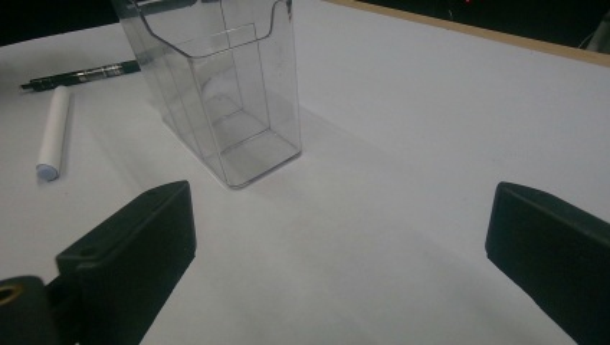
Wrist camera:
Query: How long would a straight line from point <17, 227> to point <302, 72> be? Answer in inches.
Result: About 10.1 inches, straight-line.
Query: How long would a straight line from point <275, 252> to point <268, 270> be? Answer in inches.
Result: About 0.4 inches, straight-line.
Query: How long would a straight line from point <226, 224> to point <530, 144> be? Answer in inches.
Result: About 8.3 inches, straight-line.
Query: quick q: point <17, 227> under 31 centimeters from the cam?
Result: yes
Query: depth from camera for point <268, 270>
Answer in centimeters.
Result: It's about 15.3 centimeters away.
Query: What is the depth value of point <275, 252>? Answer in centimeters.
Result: Point <275, 252> sits about 16.1 centimeters away.
